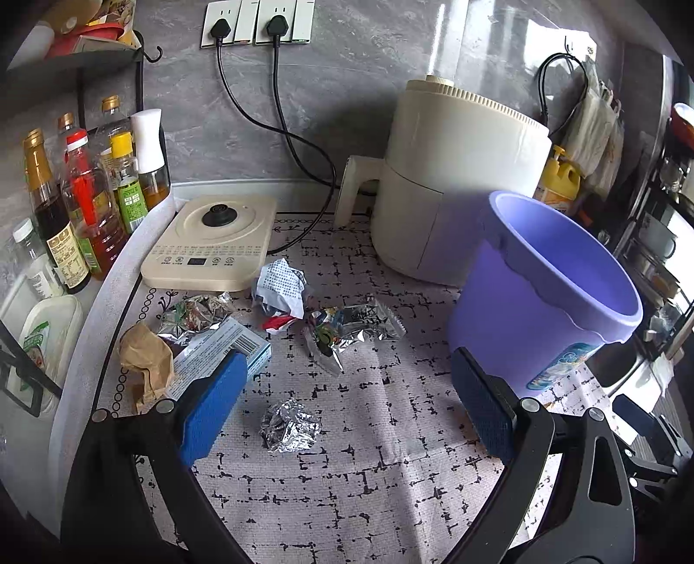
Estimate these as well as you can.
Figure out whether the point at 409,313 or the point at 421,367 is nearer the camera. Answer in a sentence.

Between the point at 421,367 and the point at 409,313, the lens is nearest to the point at 421,367.

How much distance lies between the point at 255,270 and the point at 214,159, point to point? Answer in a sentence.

The 3D distance between the point at 255,270 and the point at 214,159 comes to 26.0 cm.

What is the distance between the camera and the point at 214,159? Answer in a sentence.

The camera sees the point at 214,159 at a depth of 39.7 cm.

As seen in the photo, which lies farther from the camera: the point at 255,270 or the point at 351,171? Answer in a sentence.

Depth comparison of the point at 255,270 and the point at 351,171: the farther is the point at 351,171.

